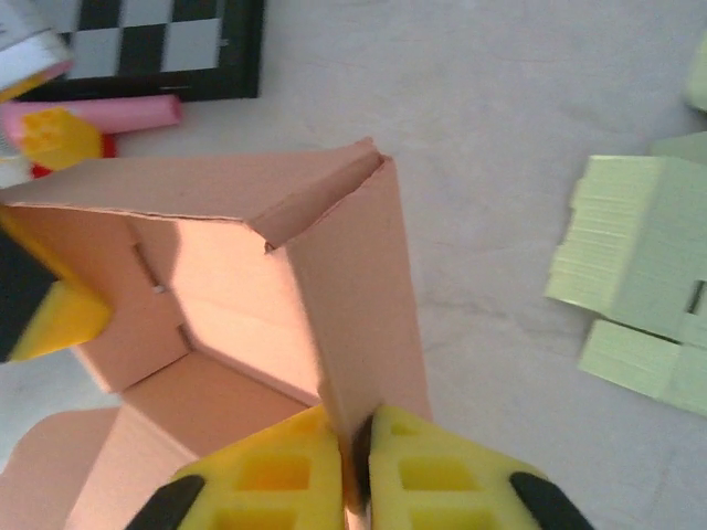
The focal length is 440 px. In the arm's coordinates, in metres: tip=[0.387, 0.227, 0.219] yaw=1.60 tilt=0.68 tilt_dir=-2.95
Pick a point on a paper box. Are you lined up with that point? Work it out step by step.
Paper box: at (251, 273)
Spot straight below the gripper: (394, 380)
Error right in the picture ≈ -0.045 m
Error up in the picture ≈ 0.045 m
Picture right, in the arm's axes = (cos(yaw), sin(yaw)) = (cos(1.60), sin(1.60)) = (-0.029, 1.000)
Picture up, in the arm's axes = (-sin(yaw), cos(yaw)) = (-1.000, -0.029)
Move = error right × picture right + error up × picture up = -0.045 × (-0.029, 1.000) + 0.045 × (-1.000, -0.029) = (-0.044, -0.046) m
Goal = tip + move = (0.387, 0.227) + (-0.044, -0.046) = (0.343, 0.181) m
Length of the move = √((-0.044)² + (-0.046)²) = 0.064 m
Lined up (within 0.02 m)? 0.064 ≥ 0.02, so no
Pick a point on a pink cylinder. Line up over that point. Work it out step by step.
Pink cylinder: at (122, 115)
Spot straight below the gripper: (394, 380)
Error right in the picture ≈ -0.203 m
Error up in the picture ≈ 0.200 m
Picture right, in the arm's axes = (cos(yaw), sin(yaw)) = (cos(1.60), sin(1.60)) = (-0.029, 1.000)
Picture up, in the arm's axes = (-sin(yaw), cos(yaw)) = (-1.000, -0.029)
Move = error right × picture right + error up × picture up = -0.203 × (-0.029, 1.000) + 0.200 × (-1.000, -0.029) = (-0.194, -0.209) m
Goal = tip + move = (0.387, 0.227) + (-0.194, -0.209) = (0.193, 0.018) m
Length of the move = √((-0.194)² + (-0.209)²) = 0.285 m
Lined up already (within 0.02 m)? 0.285 ≥ 0.02, so no
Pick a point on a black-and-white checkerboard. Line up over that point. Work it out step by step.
Black-and-white checkerboard: at (188, 49)
Spot straight below the gripper: (394, 380)
Error right in the picture ≈ -0.139 m
Error up in the picture ≈ 0.235 m
Picture right, in the arm's axes = (cos(yaw), sin(yaw)) = (cos(1.60), sin(1.60)) = (-0.029, 1.000)
Picture up, in the arm's axes = (-sin(yaw), cos(yaw)) = (-1.000, -0.029)
Move = error right × picture right + error up × picture up = -0.139 × (-0.029, 1.000) + 0.235 × (-1.000, -0.029) = (-0.231, -0.146) m
Goal = tip + move = (0.387, 0.227) + (-0.231, -0.146) = (0.156, 0.081) m
Length of the move = √((-0.231)² + (-0.146)²) = 0.273 m
Lined up already (within 0.02 m)? 0.273 ≥ 0.02, so no
